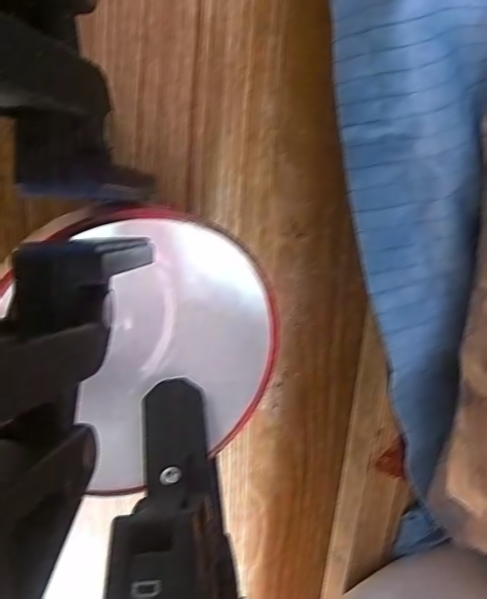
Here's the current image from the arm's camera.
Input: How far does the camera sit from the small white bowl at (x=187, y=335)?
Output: Roughly 18.6 cm
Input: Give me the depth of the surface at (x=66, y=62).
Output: Roughly 8.8 cm
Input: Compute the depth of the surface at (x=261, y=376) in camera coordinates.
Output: Roughly 18.8 cm
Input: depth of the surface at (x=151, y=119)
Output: Roughly 18.4 cm
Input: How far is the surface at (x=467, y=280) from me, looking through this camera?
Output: Roughly 16.1 cm
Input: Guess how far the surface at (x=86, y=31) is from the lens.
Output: Roughly 16.4 cm
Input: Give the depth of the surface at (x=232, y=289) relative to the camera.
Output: Roughly 17.8 cm
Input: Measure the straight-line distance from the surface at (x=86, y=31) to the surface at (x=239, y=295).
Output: Roughly 8.4 cm
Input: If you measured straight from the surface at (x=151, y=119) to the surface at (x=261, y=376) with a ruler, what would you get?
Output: Roughly 8.0 cm
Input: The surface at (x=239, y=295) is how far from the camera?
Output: Roughly 17.9 cm
